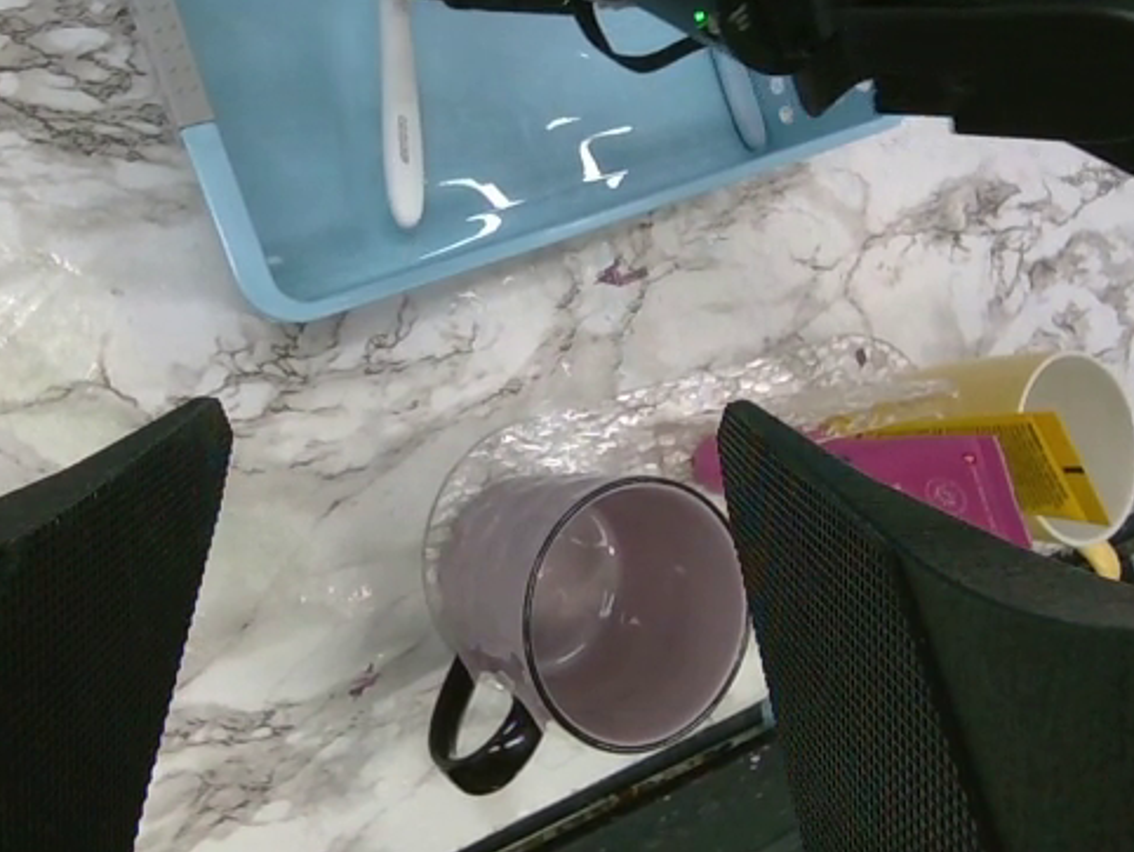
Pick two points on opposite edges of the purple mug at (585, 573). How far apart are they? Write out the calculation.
True size ≈ 8.5 cm
Endpoints: (583, 475), (591, 745)
Size in the image = √((591 - 583)² + (745 - 475)²) = 270 px
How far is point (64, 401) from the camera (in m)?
0.321
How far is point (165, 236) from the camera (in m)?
0.342
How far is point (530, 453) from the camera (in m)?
0.393
